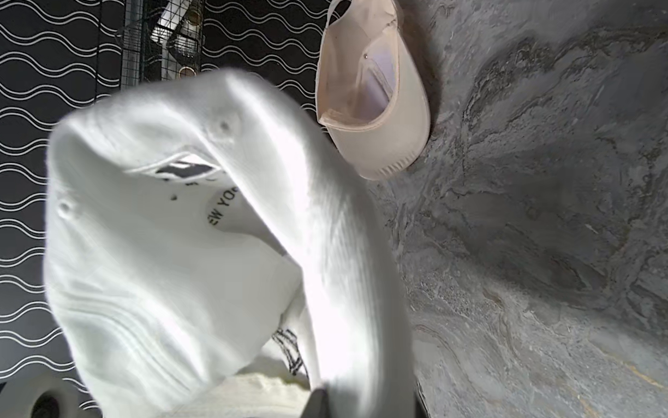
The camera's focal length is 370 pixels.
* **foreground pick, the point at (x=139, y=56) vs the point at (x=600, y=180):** point at (x=600, y=180)
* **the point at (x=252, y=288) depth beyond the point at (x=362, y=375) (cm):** 8
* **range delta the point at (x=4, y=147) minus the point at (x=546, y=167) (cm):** 34
